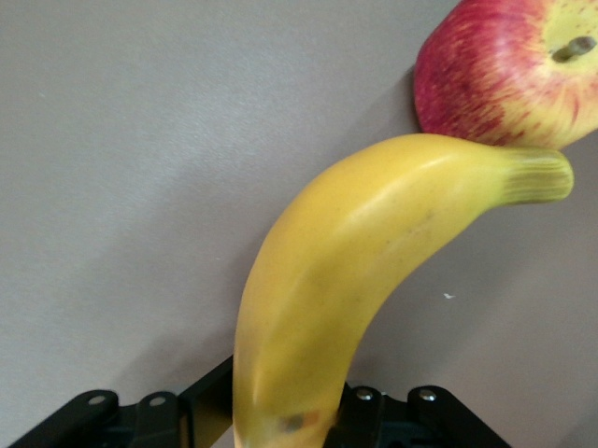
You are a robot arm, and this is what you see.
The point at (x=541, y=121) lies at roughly 11.3 cm from the camera.
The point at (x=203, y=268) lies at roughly 16.0 cm from the camera.
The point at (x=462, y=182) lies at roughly 9.7 cm from the camera.
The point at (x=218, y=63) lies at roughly 15.3 cm from the camera.
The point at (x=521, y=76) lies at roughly 10.8 cm from the camera.
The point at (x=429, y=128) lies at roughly 15.1 cm from the camera.
